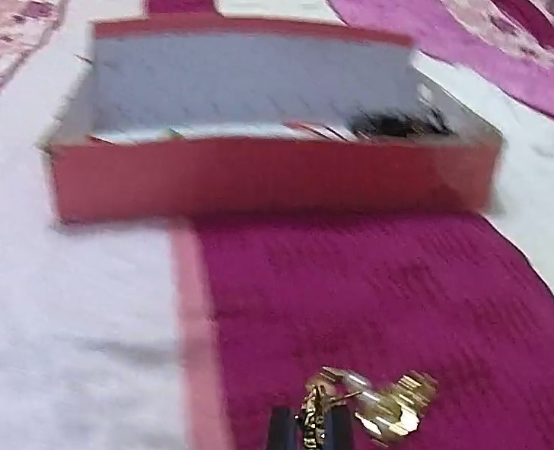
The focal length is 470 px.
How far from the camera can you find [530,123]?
467 mm

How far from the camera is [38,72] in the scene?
0.53m

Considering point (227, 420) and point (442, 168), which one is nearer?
point (227, 420)

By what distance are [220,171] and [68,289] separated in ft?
0.31

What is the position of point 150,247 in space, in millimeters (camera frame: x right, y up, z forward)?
(-60, -9, 218)

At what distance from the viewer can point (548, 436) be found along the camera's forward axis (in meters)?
0.14

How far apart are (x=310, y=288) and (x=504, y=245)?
0.412ft

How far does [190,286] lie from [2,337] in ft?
0.27

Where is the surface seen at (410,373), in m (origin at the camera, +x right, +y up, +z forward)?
(0.050, -0.055, 0.165)

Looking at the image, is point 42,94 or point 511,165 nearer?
point 511,165

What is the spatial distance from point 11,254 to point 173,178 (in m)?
0.09

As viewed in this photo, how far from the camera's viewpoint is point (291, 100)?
15.41 inches

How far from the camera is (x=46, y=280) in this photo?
19.3cm

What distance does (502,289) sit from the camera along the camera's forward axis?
0.21m

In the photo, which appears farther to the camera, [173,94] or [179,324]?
[173,94]

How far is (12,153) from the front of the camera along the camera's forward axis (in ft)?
1.02

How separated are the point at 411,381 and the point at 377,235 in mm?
96

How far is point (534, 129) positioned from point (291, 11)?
2.465ft

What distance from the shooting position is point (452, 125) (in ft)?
1.11

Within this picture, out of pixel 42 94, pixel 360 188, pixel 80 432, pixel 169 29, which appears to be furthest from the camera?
pixel 42 94

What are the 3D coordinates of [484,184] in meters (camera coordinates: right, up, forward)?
(0.131, 0.030, 0.279)

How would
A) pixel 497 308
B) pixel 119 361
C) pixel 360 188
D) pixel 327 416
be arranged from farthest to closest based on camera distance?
pixel 360 188 → pixel 497 308 → pixel 119 361 → pixel 327 416

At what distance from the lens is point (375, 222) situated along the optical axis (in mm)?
253
